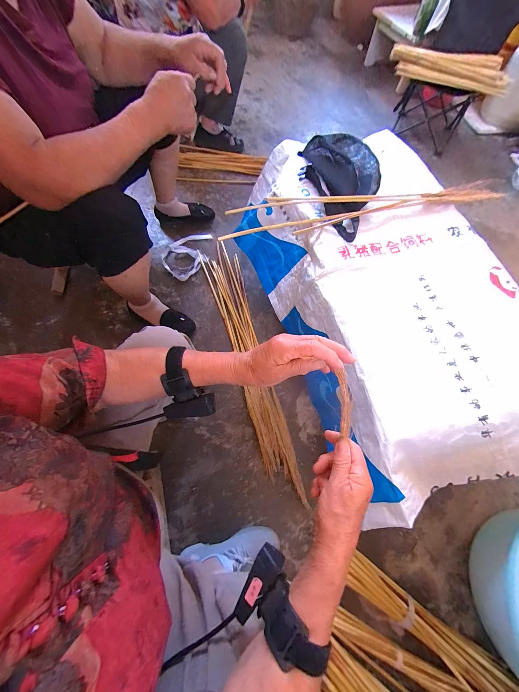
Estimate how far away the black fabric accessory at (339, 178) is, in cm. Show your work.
Endpoints: (305, 146), (356, 236)
Physical size ≈ 29.8 cm
Size in pixels = √((356 − 305)² + (236 − 146)²) = 103 px
Focal length ≈ 250 px
Distance from the camera = focal length × physical size ÷ size in pixels = 250 × 29.8 ÷ 103 = 72.3 cm
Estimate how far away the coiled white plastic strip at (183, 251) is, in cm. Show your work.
Endpoints: (164, 267), (212, 236)
Physical size ≈ 23.8 cm
Size in pixels = √((212 − 164)² + (267 − 236)²) = 57 px
Distance from the camera = focal length × physical size ÷ size in pixels = 250 × 23.8 ÷ 57 = 104.4 cm
